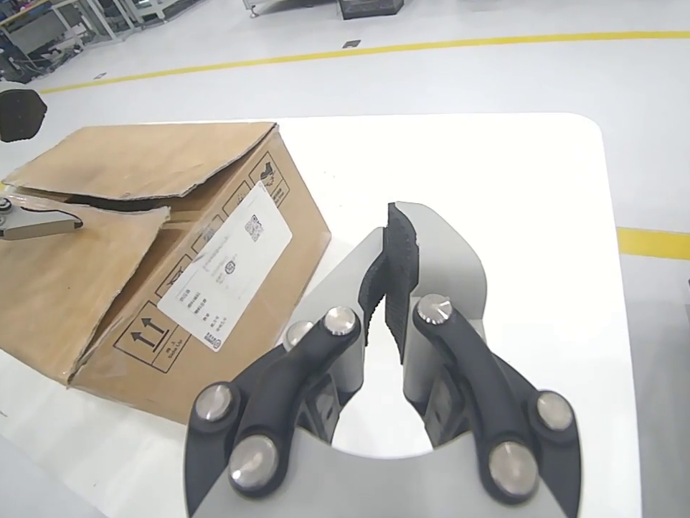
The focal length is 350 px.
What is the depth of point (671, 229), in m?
1.003
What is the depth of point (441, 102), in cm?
167.6
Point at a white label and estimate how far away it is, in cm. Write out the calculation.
Position in the image: (218, 286)
Endpoints: (186, 329), (278, 209)
Size in pixels = √((278 − 186)² + (329 − 209)²) = 151 px
Actual size ≈ 12.3 cm
Distance from the camera = focal length × actual size ÷ size in pixels = 350 × 12.3 ÷ 151 = 28.5 cm
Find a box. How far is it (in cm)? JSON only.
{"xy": [84, 305], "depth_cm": 21.0}
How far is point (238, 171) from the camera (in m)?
0.276
